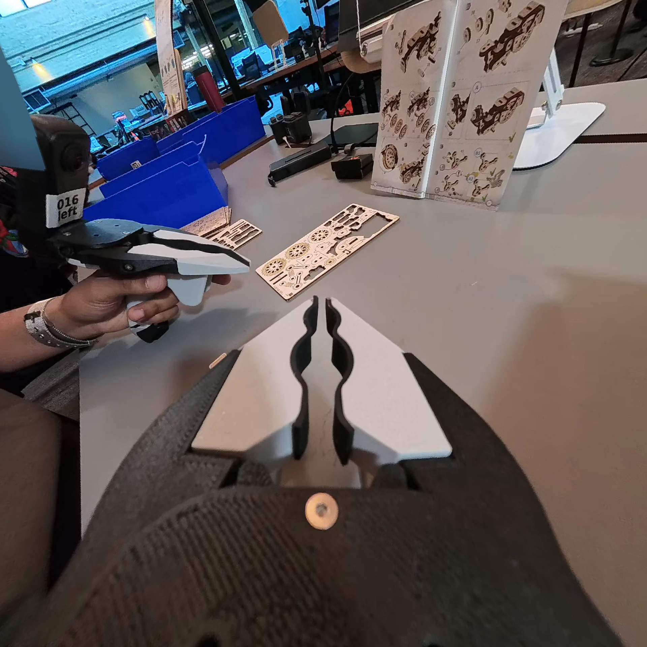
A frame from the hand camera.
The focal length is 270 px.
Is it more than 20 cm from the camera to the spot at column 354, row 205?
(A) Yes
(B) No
A
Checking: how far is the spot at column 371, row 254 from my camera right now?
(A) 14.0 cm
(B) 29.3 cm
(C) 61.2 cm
B
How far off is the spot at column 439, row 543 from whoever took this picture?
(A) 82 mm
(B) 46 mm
B
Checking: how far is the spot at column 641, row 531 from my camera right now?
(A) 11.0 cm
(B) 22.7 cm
A
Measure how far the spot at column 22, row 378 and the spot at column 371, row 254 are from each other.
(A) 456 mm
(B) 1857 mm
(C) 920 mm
A
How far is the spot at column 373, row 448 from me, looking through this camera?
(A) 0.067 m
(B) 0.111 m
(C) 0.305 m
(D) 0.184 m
A
